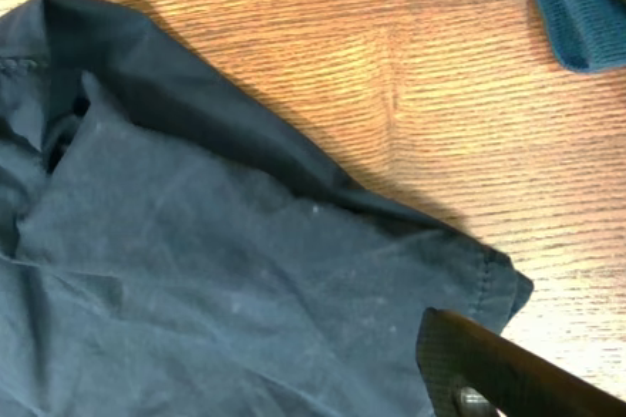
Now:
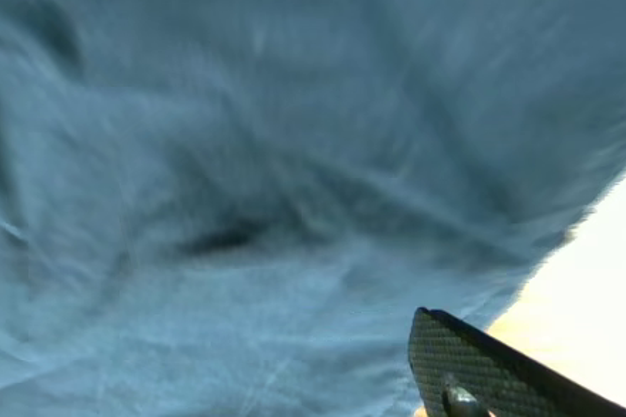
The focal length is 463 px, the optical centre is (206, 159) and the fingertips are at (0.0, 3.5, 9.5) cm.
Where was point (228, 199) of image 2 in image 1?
[207, 403]
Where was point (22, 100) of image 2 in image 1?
[70, 320]
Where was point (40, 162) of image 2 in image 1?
[73, 363]
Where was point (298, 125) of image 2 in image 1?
[258, 357]
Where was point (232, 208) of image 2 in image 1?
[210, 410]
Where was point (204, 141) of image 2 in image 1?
[194, 360]
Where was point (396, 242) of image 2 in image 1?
out of view
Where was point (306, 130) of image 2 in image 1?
[263, 360]
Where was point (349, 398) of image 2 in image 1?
out of view
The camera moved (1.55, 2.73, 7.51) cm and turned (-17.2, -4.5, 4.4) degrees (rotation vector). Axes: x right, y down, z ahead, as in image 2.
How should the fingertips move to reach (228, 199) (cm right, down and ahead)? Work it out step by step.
Match in image 1: (207, 403)
Lens distortion: small
Corrected for the turn = (207, 403) rotated by (17.2, 4.5, -4.4) degrees = (254, 244)
Shift in y = 244 − 199 = 45 px
Pixels from centre = 244 − 159 = 85 px
Depth = (focal length × move down − pixels from centre × move ahead) / shift = (463 × 2.73 − 85 × 7.51) / 45 = (1263.99 − 638.35) / 45 = 625.64 / 45 = 13.9 cm
Right of the camera = (x − centre x) × depth / focal length = (228 − 206) × 13.9 / 463 = 0.7 cm
Down from the camera = (y − centre y) × depth / focal length = (199 − 159) × 13.9 / 463 = 1.2 cm
From the fingertips = (right, down, depth) − fingertips = (0.7, 1.2, 13.9) − (0.0, 3.5, 9.5) = (0.7, -2.3, 4.4) cm
Between the fingers? no
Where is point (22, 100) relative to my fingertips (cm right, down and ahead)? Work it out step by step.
Match in image 1: (70, 320)
Lens distortion: small
Corrected for the turn = (70, 320) rotated by (17.2, 4.5, -4.4) degrees = (122, 181)
Shift in x = 122 − 22 = 100 px
Pixels from centre = 122 − 206 = -84 px
Depth = (focal length × move right − pixels from centre × move ahead) / shift = (463 × 1.55 − (-84) × 7.51) / 100 = (717.65 − (-630.84)) / 100 = 1348.49 / 100 = 13.5 cm
Right of the camera = (x − centre x) × depth / focal length = (22 − 206) × 13.5 / 463 = -5.4 cm
Down from the camera = (y − centre y) × depth / focal length = (100 − 159) × 13.5 / 463 = -1.7 cm
From the fingertips = (right, down, depth) − fingertips = (-5.4, -1.7, 13.5) − (0.0, 3.5, 9.5) = (-5.4, -5.2, 4.0) cm
Between the fingers? no
